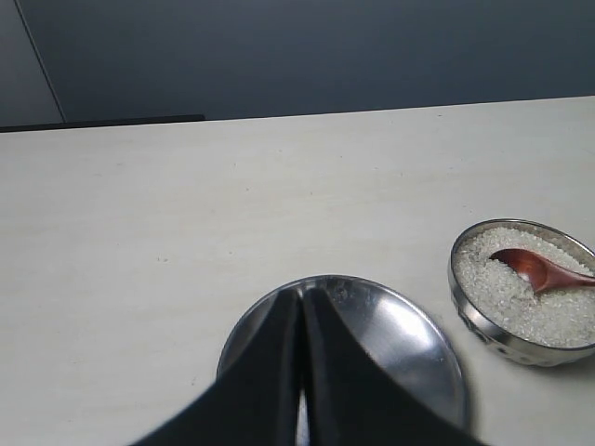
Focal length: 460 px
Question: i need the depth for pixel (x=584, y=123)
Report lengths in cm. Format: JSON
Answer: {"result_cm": 68.5}

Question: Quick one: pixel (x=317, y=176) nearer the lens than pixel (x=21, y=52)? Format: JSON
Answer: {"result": true}

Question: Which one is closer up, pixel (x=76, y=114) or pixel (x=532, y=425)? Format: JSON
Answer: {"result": "pixel (x=532, y=425)"}

